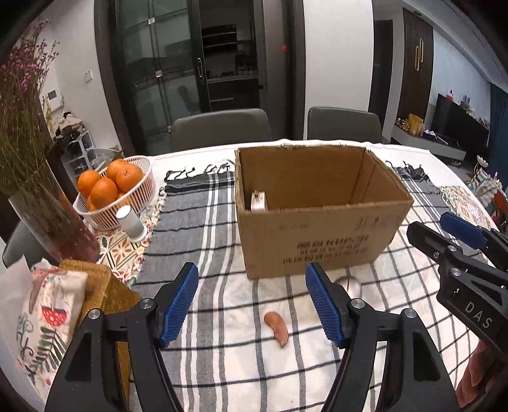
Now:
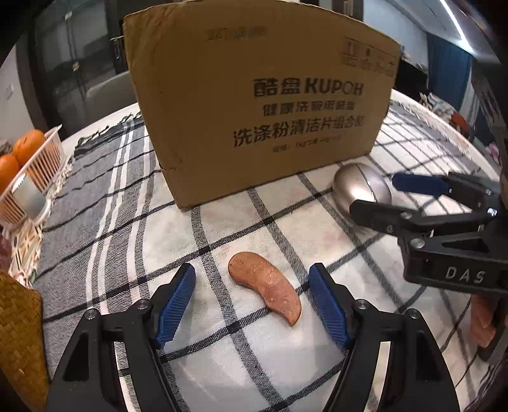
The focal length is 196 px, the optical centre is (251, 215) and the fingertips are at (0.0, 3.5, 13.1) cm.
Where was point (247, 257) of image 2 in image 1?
[273, 314]
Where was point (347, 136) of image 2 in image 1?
[354, 256]
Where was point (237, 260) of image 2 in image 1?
[268, 314]
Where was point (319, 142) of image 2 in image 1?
[333, 260]
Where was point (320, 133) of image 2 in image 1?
[333, 258]
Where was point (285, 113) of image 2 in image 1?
[312, 253]
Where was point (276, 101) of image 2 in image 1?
[308, 249]
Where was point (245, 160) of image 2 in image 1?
[288, 267]
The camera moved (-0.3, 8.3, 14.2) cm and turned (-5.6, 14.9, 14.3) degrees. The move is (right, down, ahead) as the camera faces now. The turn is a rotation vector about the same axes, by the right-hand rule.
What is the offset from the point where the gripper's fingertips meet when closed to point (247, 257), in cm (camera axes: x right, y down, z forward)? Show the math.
Match in image 1: (273, 314)
Lens distortion: too large to triangulate
Depth by eye ≈ 11.8 cm
Right of the camera = (x - centre x) · depth / focal length = (247 - 251) · 11.8 / 196 = -0.2 cm
Down from the camera = (y - centre y) · depth / focal length = (257 - 215) · 11.8 / 196 = 2.5 cm
Offset = (right, down, depth) - fingertips = (-0.2, 2.5, 11.8) - (0.0, 3.5, 13.1) = (-0.2, -1.0, -1.3) cm
Between the fingers? maybe
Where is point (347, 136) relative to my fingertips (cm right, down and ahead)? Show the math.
Match in image 1: (354, 256)
Lens distortion: too large to triangulate
Depth by eye ≈ 16.4 cm
Right of the camera ≈ 9.4 cm
Down from the camera ≈ -7.8 cm
Offset = (right, down, depth) - fingertips = (9.4, -7.8, 16.4) - (0.0, 3.5, 13.1) = (9.4, -11.3, 3.3) cm
Between the fingers? no
